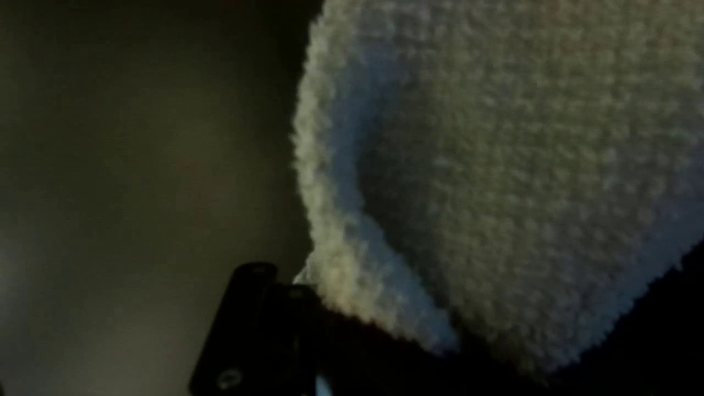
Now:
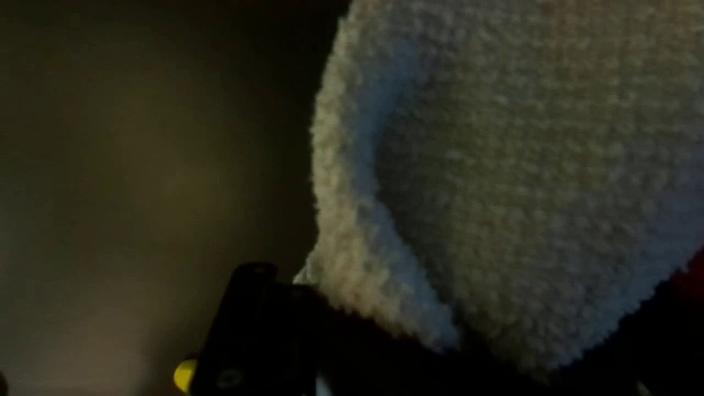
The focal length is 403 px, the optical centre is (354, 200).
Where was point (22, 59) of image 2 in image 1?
out of view
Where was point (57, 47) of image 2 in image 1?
out of view
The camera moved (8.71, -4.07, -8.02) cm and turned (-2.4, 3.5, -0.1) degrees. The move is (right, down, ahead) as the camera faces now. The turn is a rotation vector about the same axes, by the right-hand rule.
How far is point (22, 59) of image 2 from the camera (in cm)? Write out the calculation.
Match in image 1: out of view, so can't triangulate
Depth by eye: about 19.0 cm
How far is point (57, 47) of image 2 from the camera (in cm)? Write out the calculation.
Match in image 1: out of view, so can't triangulate
Depth by eye: about 18.5 cm
